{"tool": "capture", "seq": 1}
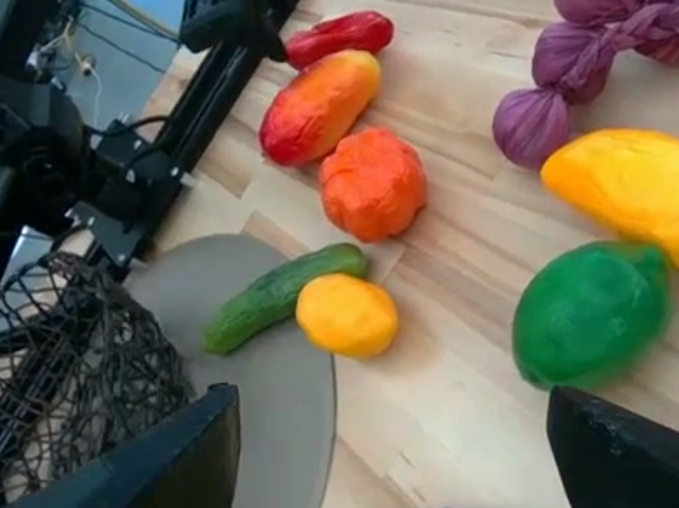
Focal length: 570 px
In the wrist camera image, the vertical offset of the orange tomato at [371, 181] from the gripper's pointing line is 0.4 cm up.
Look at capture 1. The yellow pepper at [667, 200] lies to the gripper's right.
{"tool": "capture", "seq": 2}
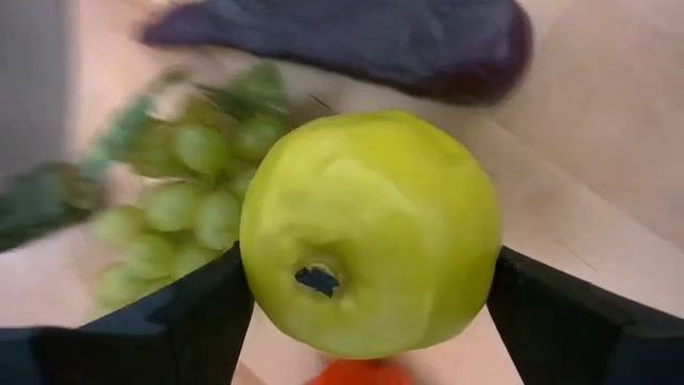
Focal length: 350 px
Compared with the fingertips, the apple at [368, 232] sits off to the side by 0.4 cm left.
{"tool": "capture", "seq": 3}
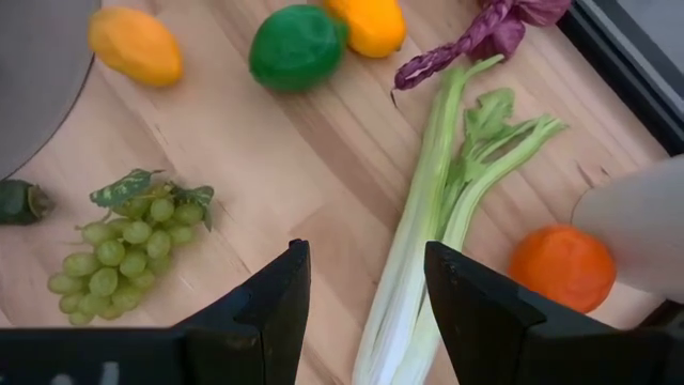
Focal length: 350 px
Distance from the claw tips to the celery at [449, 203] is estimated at 20.0 cm.
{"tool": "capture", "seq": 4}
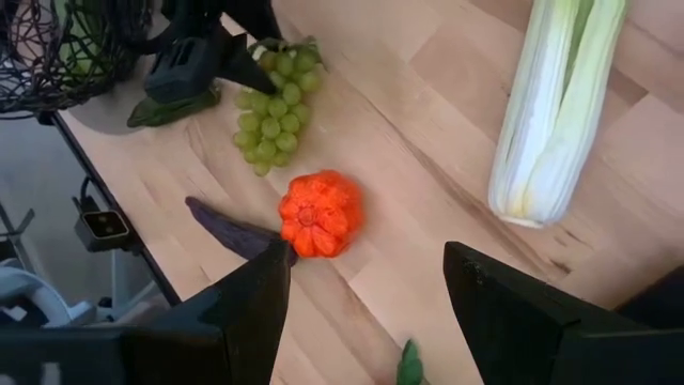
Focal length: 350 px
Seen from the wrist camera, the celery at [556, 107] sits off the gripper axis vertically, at 3.0 cm up.
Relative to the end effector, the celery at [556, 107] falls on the right.
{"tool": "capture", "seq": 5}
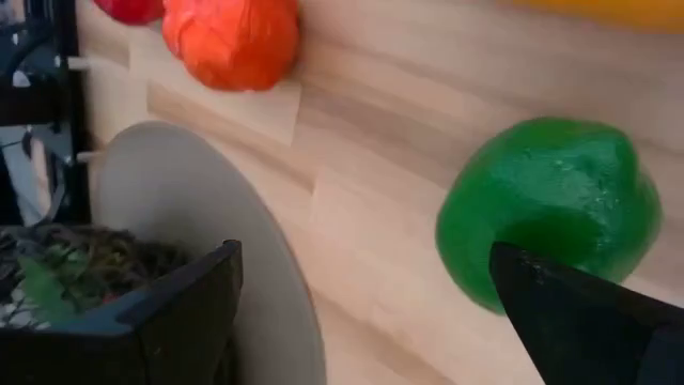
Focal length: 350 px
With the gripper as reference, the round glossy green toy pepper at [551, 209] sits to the right.
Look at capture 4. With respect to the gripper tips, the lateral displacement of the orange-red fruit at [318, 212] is 2.8 cm left.
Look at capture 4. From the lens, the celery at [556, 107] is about 22.7 cm away.
